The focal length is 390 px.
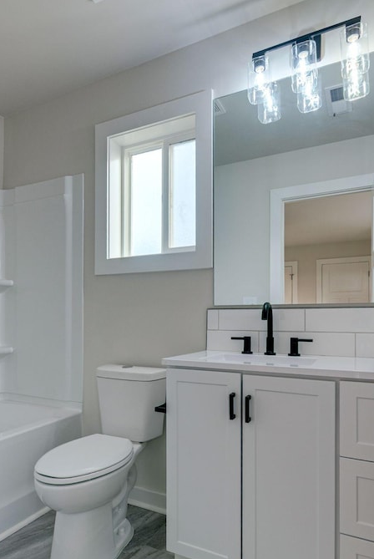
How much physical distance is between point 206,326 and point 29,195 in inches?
63.6

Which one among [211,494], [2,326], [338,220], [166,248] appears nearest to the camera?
[211,494]

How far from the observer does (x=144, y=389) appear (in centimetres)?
194

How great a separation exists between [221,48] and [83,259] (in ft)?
4.65

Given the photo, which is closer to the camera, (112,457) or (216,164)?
(112,457)

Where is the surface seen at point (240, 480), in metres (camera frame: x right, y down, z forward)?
(0.19, 0.74, 1.39)

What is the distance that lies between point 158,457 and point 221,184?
1.53 metres

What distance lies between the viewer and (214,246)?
6.75ft

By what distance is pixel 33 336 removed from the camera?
8.68 ft

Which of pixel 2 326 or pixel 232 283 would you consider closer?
pixel 232 283

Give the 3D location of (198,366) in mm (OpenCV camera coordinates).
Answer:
(44, 344, 1515)

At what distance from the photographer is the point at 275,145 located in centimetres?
197

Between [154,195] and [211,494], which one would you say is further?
[154,195]

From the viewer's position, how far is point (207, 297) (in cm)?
206

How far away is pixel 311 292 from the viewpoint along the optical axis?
5.85ft

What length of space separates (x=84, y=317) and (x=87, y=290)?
6.9 inches

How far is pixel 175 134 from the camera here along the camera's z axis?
234 cm

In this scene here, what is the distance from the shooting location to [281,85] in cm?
196

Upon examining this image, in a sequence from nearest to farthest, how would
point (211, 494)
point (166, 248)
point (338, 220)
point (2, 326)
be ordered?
point (211, 494), point (338, 220), point (166, 248), point (2, 326)

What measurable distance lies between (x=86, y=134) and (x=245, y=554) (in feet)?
7.98

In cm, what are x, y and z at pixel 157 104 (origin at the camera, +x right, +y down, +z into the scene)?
(-17, -100, 231)

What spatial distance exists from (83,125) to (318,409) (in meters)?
2.22

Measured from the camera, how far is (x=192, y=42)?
2.20 m
